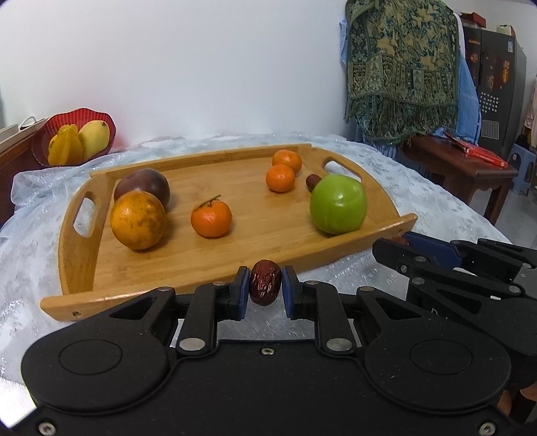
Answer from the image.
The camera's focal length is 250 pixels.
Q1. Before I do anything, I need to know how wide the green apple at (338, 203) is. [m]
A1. About 0.055 metres across.

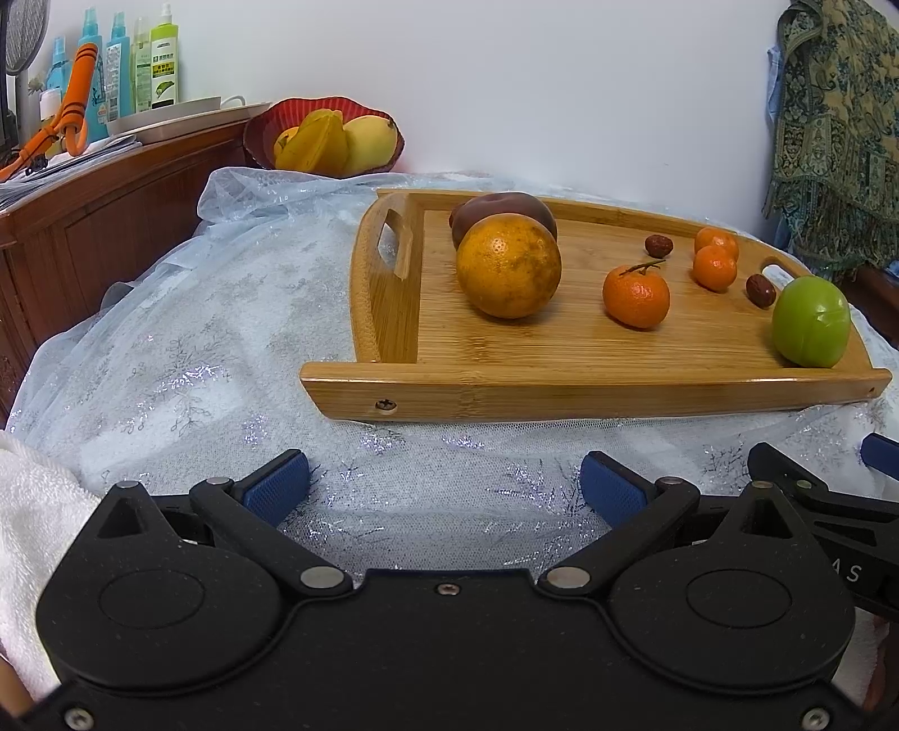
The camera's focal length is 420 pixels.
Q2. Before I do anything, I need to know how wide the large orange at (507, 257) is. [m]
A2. About 0.052 metres across.

